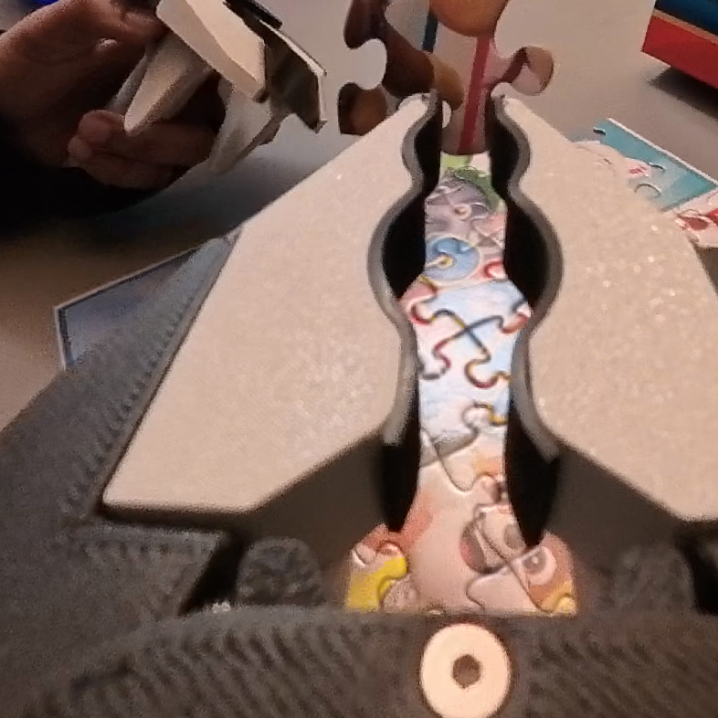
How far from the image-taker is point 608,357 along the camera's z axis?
0.08 m

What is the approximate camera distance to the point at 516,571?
21.3cm

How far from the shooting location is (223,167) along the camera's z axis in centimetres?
29.6

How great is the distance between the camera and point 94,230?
367 millimetres

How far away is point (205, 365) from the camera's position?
0.08 metres

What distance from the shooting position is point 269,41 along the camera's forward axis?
0.28 metres

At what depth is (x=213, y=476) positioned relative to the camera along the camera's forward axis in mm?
74
